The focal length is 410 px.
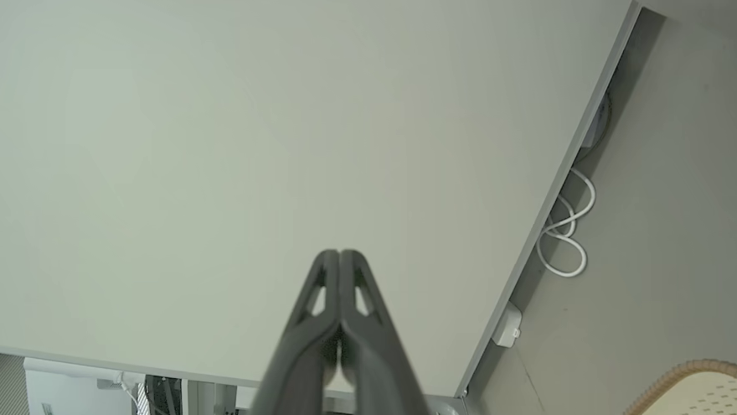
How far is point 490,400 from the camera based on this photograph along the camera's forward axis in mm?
981

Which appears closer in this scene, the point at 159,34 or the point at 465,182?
the point at 159,34

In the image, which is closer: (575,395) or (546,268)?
(575,395)

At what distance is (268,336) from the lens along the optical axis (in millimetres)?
875

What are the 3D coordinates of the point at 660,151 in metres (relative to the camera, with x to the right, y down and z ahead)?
(0.445, -0.085, 0.649)

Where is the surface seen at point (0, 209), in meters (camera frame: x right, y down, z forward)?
(-0.681, 0.000, 0.701)

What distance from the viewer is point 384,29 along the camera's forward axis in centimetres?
63.9

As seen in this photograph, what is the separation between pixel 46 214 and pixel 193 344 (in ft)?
1.29

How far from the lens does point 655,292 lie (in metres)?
0.60

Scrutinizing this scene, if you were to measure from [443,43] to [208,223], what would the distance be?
50.9 cm

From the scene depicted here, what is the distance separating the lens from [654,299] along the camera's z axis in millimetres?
604

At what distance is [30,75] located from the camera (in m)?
0.62

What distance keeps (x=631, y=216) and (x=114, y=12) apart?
85.7 cm

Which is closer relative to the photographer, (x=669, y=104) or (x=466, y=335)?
(x=669, y=104)

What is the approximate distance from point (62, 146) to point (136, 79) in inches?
7.34

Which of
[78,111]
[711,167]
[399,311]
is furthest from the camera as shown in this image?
[399,311]

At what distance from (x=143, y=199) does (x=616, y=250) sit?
0.82 meters

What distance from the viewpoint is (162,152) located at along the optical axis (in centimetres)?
68.7

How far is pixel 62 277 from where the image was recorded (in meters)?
0.77

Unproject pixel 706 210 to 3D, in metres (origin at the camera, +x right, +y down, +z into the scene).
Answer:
(0.447, 0.003, 0.555)

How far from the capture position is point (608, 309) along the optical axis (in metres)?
0.69

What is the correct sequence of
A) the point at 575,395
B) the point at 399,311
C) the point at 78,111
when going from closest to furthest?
the point at 78,111 < the point at 575,395 < the point at 399,311

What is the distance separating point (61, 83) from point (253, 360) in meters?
0.66
